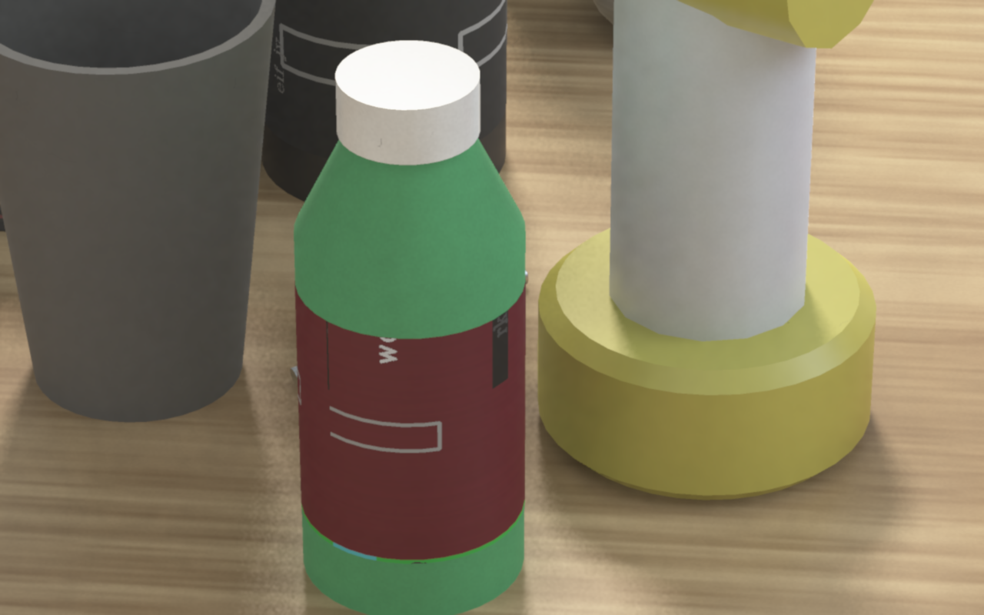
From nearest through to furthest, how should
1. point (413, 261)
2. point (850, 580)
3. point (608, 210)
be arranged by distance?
point (413, 261) < point (850, 580) < point (608, 210)

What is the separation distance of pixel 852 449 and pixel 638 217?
8.1 centimetres

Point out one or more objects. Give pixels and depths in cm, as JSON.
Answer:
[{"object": "bottle", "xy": [410, 345], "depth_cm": 87.2}]

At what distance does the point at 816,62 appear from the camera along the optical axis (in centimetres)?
112.6

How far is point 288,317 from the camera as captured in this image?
1016 mm

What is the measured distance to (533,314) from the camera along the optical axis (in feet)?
3.34

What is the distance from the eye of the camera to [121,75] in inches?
36.05

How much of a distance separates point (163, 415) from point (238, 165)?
0.219 ft

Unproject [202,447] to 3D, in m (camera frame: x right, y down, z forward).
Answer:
(-0.067, 0.032, 0.967)

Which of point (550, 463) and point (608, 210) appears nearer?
point (550, 463)

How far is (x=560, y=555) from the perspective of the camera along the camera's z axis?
3.052ft

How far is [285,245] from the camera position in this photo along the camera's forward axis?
104.5 cm

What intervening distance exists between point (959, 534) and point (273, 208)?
216 mm

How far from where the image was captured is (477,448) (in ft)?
2.92

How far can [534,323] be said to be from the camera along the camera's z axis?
3.325ft

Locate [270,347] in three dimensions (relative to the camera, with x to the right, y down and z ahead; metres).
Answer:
(-0.053, 0.010, 1.004)

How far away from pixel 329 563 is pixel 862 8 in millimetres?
168

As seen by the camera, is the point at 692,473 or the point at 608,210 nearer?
the point at 692,473
